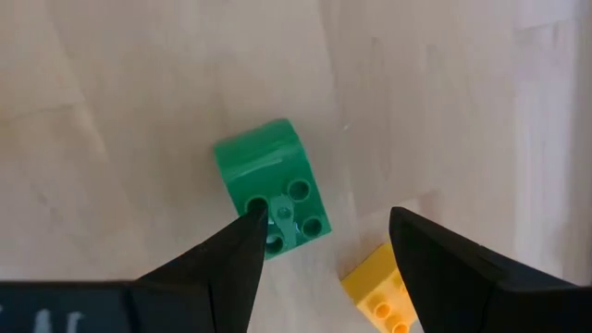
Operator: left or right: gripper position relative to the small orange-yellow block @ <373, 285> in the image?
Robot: left
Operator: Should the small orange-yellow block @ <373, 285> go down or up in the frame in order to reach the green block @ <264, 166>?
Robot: up
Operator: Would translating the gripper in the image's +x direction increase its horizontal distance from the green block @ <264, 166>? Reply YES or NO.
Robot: YES
